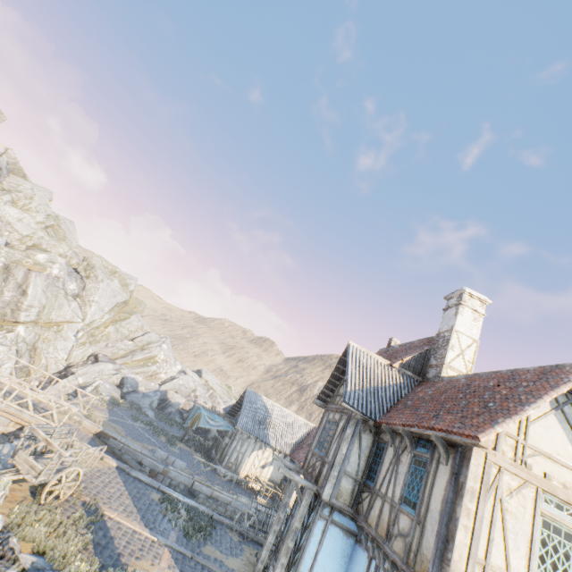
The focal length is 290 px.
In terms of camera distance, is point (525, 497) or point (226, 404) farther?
point (226, 404)

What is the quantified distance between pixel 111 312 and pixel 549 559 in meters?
40.8

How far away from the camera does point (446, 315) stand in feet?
47.2

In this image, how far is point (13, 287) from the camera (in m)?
27.8

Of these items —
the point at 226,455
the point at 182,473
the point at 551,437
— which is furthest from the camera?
the point at 226,455

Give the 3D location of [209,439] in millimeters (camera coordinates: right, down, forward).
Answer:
(-8095, 16237, 30297)

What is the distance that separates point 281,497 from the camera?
22188 mm

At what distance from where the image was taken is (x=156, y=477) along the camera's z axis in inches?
670

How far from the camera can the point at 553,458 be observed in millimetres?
6723

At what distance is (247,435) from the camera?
76.8 ft

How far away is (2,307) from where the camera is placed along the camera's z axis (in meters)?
26.9

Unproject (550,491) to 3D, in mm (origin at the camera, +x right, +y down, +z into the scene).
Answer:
(5878, 4550, 6344)

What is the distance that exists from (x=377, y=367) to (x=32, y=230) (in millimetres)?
36850

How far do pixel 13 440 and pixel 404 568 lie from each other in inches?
558

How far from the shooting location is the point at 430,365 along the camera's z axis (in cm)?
1346

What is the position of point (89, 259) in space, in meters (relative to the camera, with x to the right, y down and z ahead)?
(-25.19, -3.39, 36.72)

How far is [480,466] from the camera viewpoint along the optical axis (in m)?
6.38

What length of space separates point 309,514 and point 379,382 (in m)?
5.55

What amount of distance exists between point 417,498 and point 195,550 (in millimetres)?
9078

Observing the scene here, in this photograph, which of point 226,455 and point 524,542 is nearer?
point 524,542

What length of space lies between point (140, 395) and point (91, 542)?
79.7 feet

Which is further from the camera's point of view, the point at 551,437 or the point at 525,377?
the point at 525,377

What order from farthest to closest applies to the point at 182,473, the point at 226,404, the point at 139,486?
the point at 226,404 > the point at 182,473 > the point at 139,486
